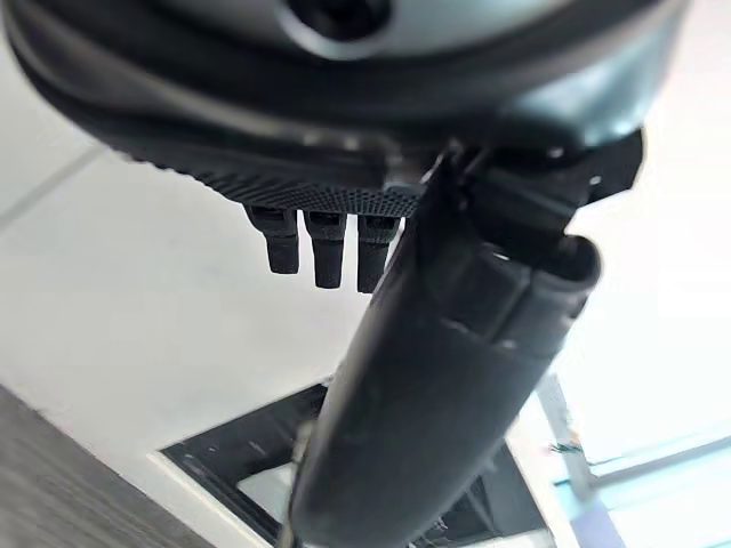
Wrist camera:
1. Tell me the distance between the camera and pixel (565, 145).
Roughly 5.1 cm.
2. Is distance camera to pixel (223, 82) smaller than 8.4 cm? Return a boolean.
True
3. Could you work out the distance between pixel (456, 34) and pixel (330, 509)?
About 9.6 cm.
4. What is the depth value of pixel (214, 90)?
About 4.5 cm from the camera.
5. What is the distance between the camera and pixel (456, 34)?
It's 4.2 cm away.
